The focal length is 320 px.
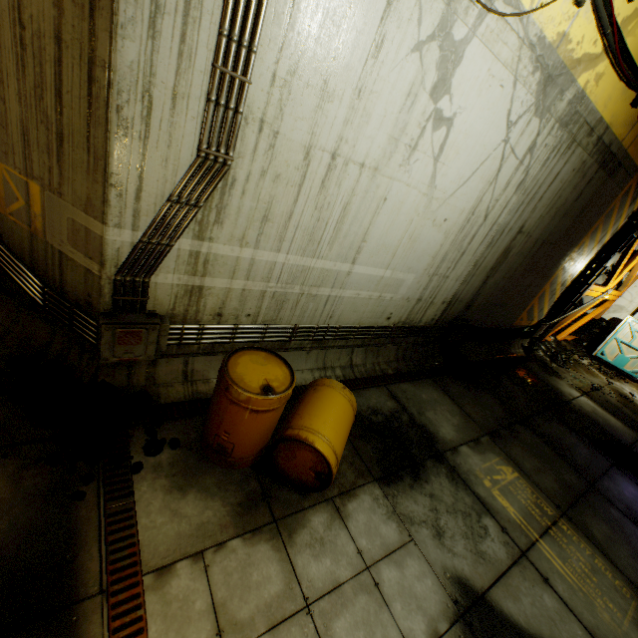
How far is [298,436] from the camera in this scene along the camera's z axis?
3.40 m

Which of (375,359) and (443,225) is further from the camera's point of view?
(375,359)

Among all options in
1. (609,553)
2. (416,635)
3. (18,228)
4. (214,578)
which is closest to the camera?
(214,578)

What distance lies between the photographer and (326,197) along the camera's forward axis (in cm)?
379

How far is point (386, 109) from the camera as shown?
11.4 feet

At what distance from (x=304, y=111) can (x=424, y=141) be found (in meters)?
1.70

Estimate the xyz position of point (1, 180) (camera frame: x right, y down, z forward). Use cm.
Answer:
(-324, -141, 326)

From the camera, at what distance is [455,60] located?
3.52 m

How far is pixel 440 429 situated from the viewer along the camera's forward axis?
221 inches

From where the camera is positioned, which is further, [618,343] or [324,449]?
[618,343]

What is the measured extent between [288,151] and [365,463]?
13.1 feet

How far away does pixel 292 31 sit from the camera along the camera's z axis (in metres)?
2.68

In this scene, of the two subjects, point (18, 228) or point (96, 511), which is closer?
point (96, 511)

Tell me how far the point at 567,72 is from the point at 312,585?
7.02m

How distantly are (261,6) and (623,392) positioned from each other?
584 inches

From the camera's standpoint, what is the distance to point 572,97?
187 inches

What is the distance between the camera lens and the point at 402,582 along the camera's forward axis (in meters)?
3.31

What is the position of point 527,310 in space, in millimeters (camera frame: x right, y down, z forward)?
(6005, -244, 9172)

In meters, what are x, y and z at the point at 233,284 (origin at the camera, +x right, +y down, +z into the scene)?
(-1.04, -0.42, 3.90)

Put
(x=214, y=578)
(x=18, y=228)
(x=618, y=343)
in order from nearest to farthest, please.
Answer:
(x=214, y=578) → (x=18, y=228) → (x=618, y=343)

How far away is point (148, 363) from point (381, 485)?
3384 millimetres

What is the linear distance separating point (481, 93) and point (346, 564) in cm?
562

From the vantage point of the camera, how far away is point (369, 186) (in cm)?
399
